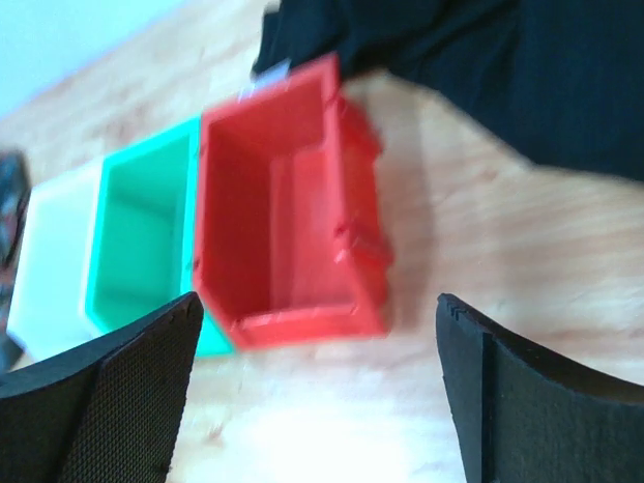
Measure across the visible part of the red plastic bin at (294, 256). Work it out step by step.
Actual size: about 18.0 cm
Edges: (273, 86), (301, 341)
Size in pixels = sqrt((301 - 273)^2 + (341 - 86)^2) = 257 px
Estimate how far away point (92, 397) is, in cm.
8.1
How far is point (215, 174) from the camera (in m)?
0.336
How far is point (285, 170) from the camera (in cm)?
39.1
